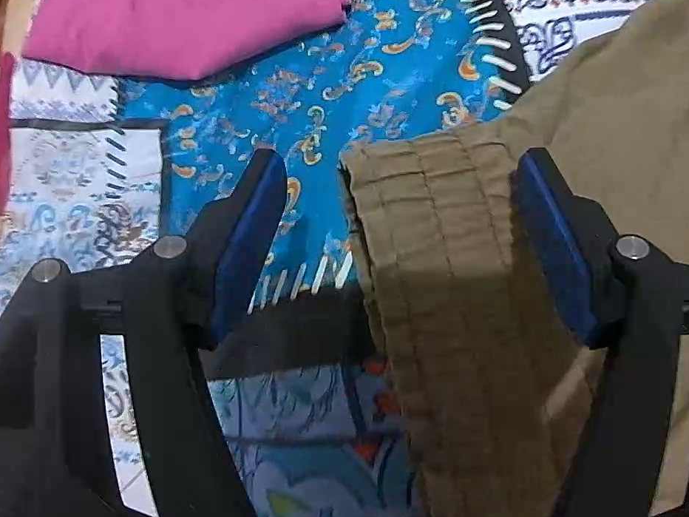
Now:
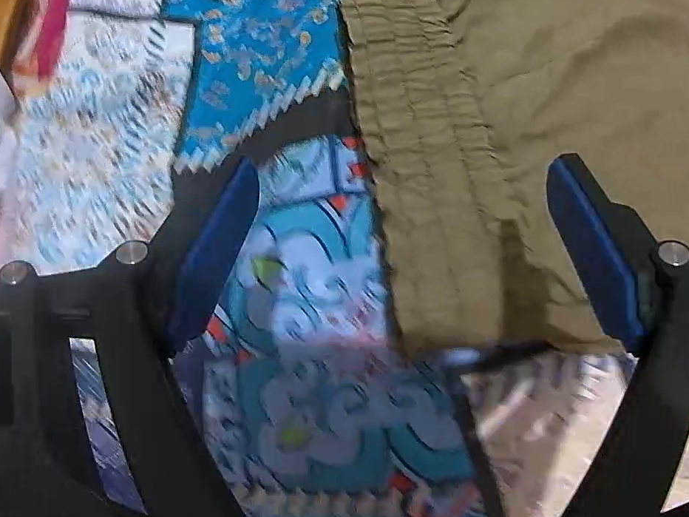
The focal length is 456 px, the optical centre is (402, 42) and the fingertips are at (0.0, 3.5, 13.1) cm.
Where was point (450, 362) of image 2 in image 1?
out of view
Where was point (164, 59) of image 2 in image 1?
[128, 180]
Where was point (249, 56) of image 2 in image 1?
[227, 187]
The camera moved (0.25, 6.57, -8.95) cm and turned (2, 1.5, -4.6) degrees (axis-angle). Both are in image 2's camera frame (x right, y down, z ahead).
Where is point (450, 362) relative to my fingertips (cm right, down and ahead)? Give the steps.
Same point in image 1: out of view, so can't triangulate
Depth ≈ 14.3 cm
Right of the camera ≈ 1.8 cm
Down from the camera ≈ 12.3 cm
Offset = (right, down, depth) − fingertips = (1.8, 12.3, 14.3) − (0.0, 3.5, 13.1) = (1.8, 8.8, 1.2) cm
Would closing now pinch that exact spot? no
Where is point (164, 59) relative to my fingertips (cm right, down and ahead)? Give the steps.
Same point in image 1: (128, 180)
Lens distortion: too large to triangulate
Depth ≈ 31.7 cm
Right of the camera ≈ -18.3 cm
Down from the camera ≈ 1.3 cm
Offset = (right, down, depth) − fingertips = (-18.3, 1.3, 31.7) − (0.0, 3.5, 13.1) = (-18.3, -2.2, 18.6) cm
Would closing now pinch that exact spot? no
